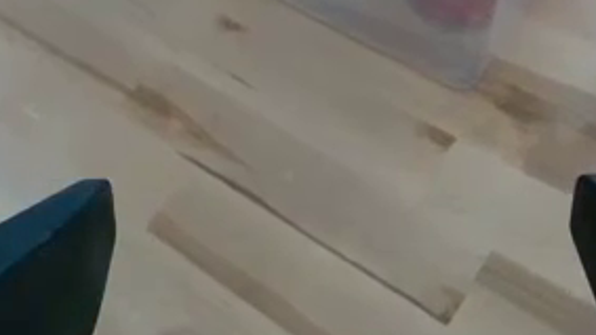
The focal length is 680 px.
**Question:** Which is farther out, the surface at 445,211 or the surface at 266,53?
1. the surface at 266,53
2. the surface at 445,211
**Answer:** 1.

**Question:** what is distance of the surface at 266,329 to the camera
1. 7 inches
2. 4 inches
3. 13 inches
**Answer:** 3.

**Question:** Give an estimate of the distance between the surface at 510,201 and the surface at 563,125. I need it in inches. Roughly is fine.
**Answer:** 2 inches

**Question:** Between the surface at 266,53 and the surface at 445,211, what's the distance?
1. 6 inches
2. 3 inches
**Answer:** 1.

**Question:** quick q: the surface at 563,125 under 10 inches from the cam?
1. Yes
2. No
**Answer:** 2.

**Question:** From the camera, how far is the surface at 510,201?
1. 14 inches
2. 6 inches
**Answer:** 1.

